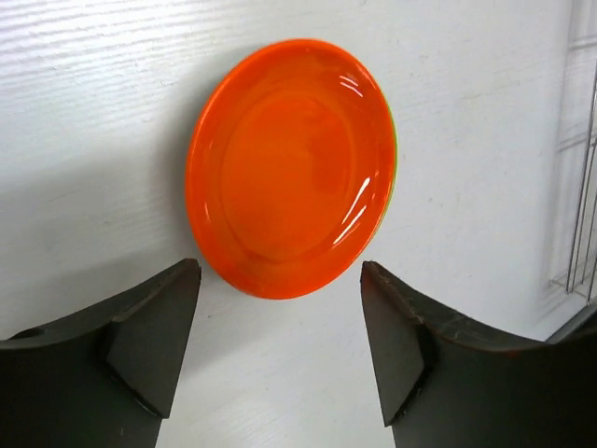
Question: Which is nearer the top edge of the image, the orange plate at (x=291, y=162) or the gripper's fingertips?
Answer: The orange plate at (x=291, y=162).

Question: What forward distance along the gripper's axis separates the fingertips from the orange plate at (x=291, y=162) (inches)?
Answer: 3.7

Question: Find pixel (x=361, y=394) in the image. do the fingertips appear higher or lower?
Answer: Higher.

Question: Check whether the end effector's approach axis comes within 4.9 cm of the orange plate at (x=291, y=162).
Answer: Yes.

